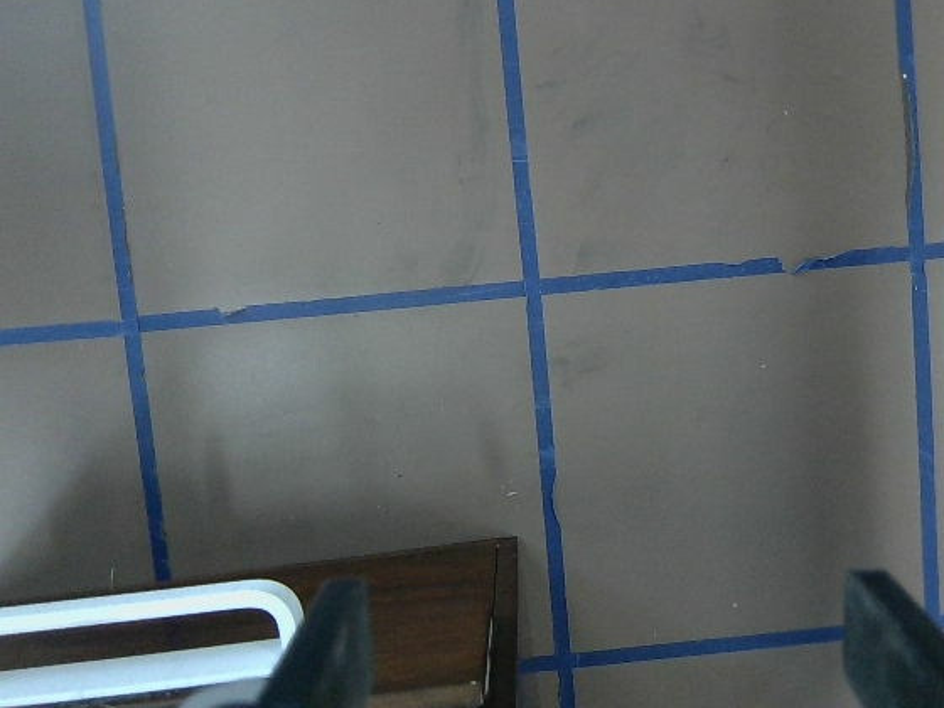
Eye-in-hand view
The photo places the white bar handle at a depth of 32.4 cm.
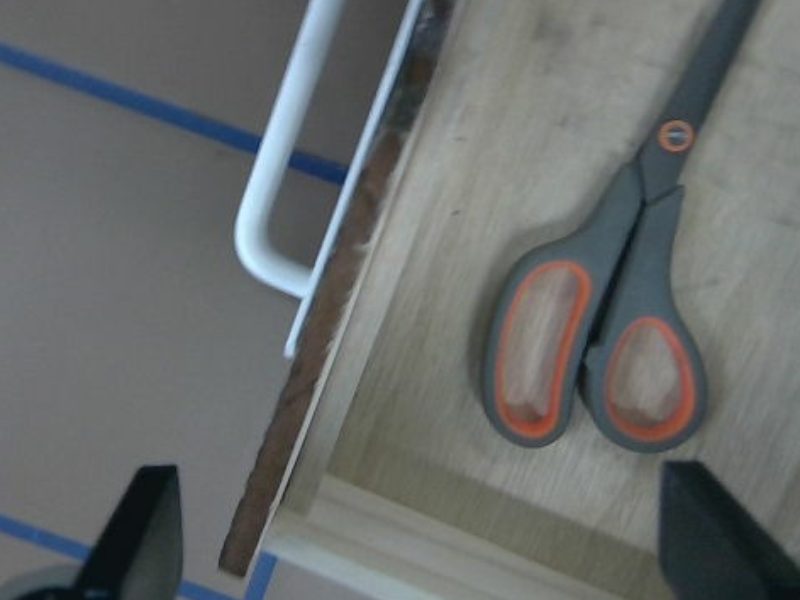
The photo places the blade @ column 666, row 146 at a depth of 29.3 cm.
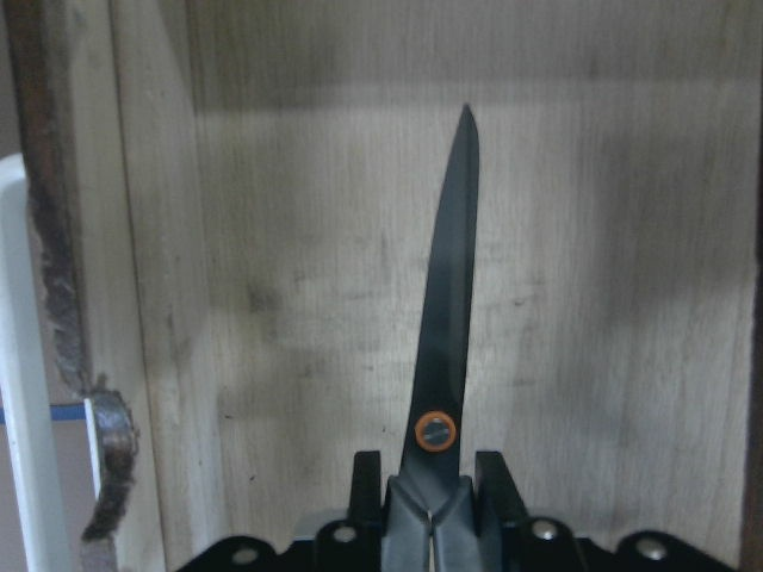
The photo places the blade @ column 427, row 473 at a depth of 14.0 cm.
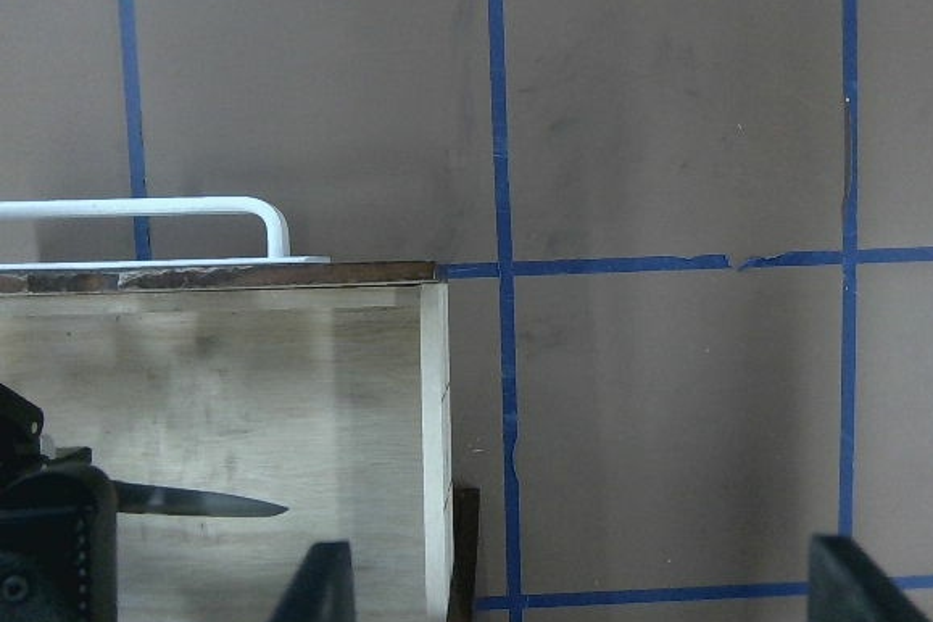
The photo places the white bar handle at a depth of 36.2 cm.
